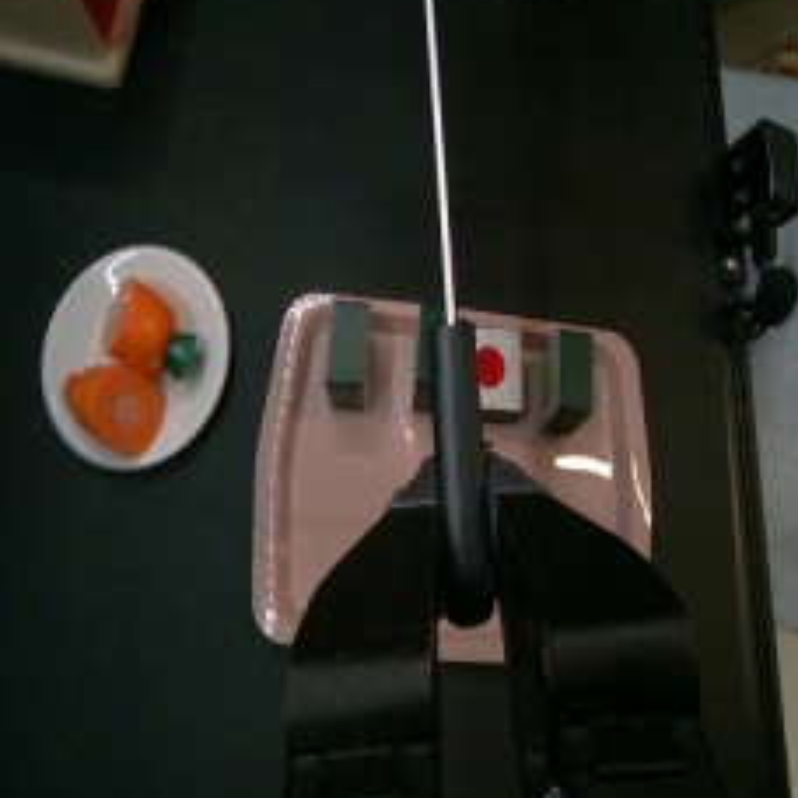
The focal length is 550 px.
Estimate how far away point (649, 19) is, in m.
0.388
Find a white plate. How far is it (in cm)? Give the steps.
Location: (71, 341)
Edge pixels: (52, 316), (215, 398)
Span in the image = sqrt((215 - 52)^2 + (398 - 316)^2) = 182 px
Actual span ≈ 9.5 cm
Depth = focal length * actual span / span in the image = 550 * 9.5 / 182 = 28.7 cm
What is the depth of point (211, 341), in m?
0.304
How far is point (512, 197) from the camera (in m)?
0.349
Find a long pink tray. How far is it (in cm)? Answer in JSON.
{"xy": [323, 474], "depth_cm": 30.1}
